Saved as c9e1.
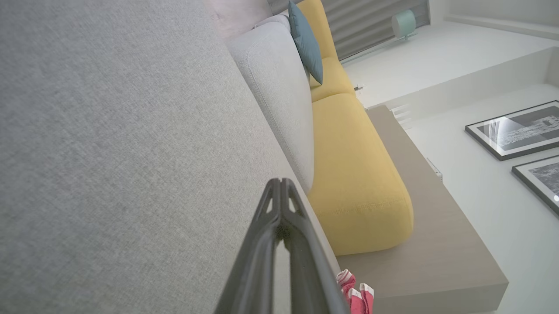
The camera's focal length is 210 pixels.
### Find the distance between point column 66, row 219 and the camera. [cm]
10.9

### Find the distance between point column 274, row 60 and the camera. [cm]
72.2

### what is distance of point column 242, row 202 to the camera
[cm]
25.4

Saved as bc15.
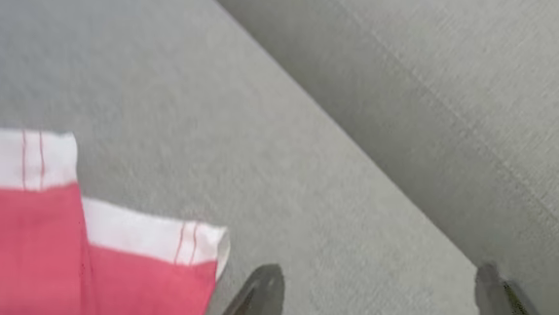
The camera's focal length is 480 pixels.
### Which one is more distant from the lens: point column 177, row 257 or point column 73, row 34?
point column 73, row 34

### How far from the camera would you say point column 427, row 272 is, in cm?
23.0

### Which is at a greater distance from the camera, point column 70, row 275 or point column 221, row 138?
point column 221, row 138

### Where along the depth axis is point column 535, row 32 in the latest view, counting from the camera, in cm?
39.8

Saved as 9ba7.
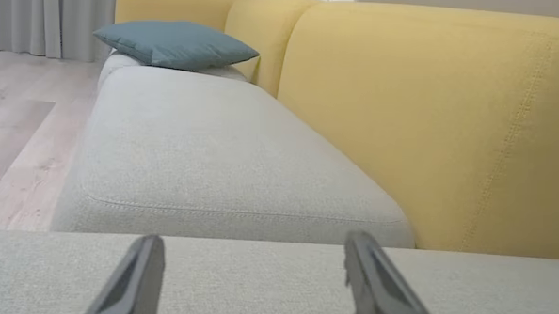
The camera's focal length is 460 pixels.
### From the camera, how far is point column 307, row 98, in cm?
141.5

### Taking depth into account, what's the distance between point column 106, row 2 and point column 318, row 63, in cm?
267.9

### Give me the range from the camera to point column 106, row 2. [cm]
347.9

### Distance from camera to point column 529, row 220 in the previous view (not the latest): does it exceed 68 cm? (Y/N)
N.

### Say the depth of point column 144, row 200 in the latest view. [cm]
62.1

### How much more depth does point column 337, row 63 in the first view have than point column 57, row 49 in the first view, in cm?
218.8

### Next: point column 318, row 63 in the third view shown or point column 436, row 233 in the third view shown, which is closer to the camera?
point column 436, row 233 in the third view shown

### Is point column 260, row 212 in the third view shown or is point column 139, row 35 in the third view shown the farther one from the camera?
point column 139, row 35 in the third view shown

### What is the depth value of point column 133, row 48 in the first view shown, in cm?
17.2

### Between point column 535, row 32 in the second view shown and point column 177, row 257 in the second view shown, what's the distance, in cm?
36.5

